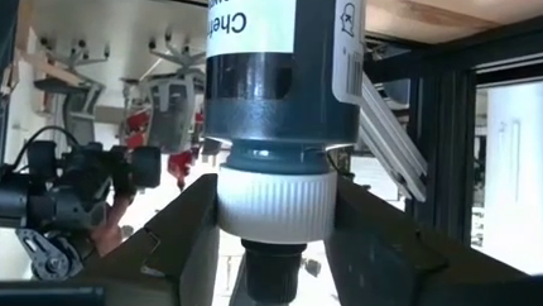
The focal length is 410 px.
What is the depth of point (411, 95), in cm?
28.9
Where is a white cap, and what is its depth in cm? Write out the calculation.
Location: (275, 208)
Edges: (218, 202), (333, 210)
Size in the image = sqrt((333 - 218)^2 + (210 - 202)^2) = 115 px
Actual size: about 2.5 cm
Distance = focal length * actual size / size in the image = 410 * 2.5 / 115 = 8.9 cm
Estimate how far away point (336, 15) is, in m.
0.084
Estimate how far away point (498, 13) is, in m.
0.211
